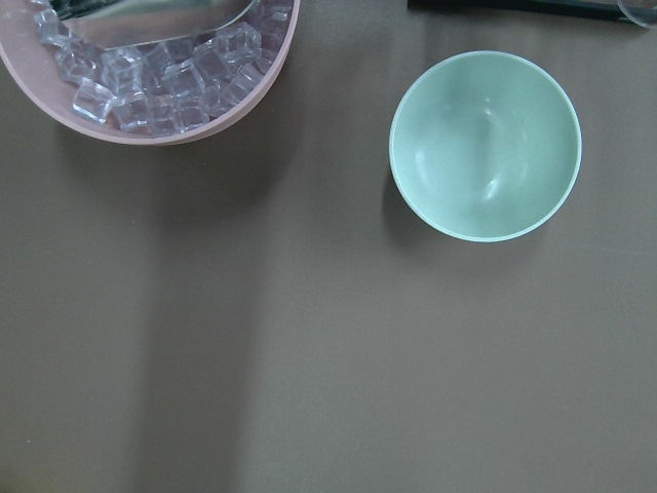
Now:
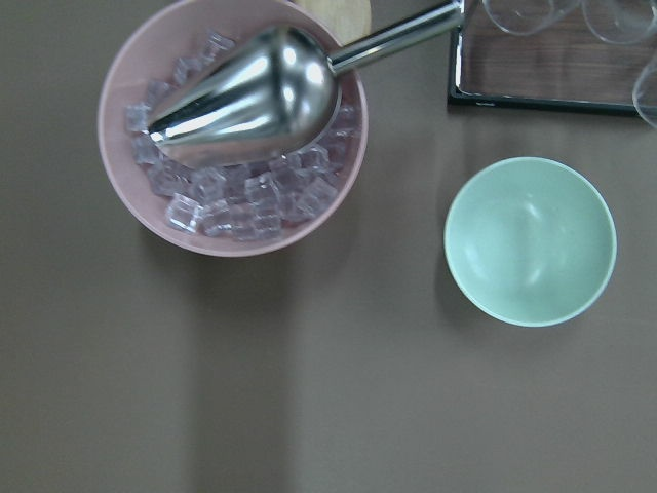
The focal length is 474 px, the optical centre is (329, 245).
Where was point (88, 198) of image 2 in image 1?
[2, 93]
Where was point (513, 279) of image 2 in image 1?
[469, 197]
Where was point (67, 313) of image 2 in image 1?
out of view
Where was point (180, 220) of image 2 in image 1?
[88, 109]
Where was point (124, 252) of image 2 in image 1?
[41, 154]
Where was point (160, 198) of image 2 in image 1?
[68, 86]
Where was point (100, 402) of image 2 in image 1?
[15, 316]
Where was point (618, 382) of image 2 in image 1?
[577, 312]
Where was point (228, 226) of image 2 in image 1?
[146, 122]
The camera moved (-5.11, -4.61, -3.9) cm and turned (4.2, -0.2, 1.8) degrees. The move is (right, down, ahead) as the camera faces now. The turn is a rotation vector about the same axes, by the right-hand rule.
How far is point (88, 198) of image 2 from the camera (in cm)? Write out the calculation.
Match in image 1: (2, 93)
Lens distortion: small
Corrected for the turn = (2, 93) rotated by (-4.2, 0.2, -1.8) degrees = (7, 141)
Disparity in x = 7 − 88 = -81 px
Pixels from centre = 7 − 329 = -322 px
Depth = (focal length × move right − pixels from centre × move ahead) / disparity = (474 × (-5.11) − (-322) × (-3.9)) / (-81) = (-2422.14 − 1255.8) / (-81) = -3677.94 / (-81) = 45.4 cm
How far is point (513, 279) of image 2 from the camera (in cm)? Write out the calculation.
Match in image 1: (469, 197)
Lens distortion: small
Corrected for the turn = (469, 197) rotated by (-4.2, 0.2, -1.8) degrees = (469, 227)
Disparity in y = 227 − 279 = -52 px
Pixels from centre = 227 − 245 = -18 px
Depth = (focal length × move down − pixels from centre × move ahead) / disparity = (474 × (-4.61) − (-18) × (-3.9)) / (-52) = (-2185.14 − 70.2) / (-52) = -2255.34 / (-52) = 43.4 cm
